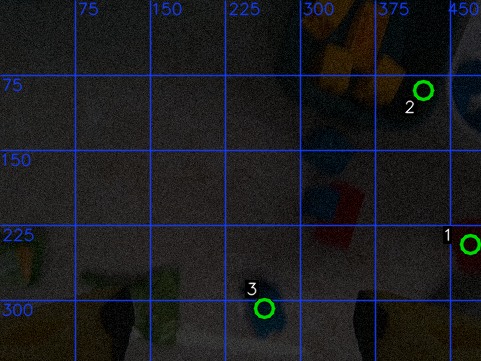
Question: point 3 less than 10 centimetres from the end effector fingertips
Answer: No

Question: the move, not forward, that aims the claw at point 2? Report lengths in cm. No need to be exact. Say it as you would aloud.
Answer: Right: eighteen centimetres, up: two centimetres

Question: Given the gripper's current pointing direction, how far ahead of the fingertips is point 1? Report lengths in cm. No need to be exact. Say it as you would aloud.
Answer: Twenty-four centimetres

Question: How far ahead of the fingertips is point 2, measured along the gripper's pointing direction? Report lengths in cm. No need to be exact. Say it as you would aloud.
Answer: Twenty-six centimetres

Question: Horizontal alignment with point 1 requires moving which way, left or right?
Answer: Right

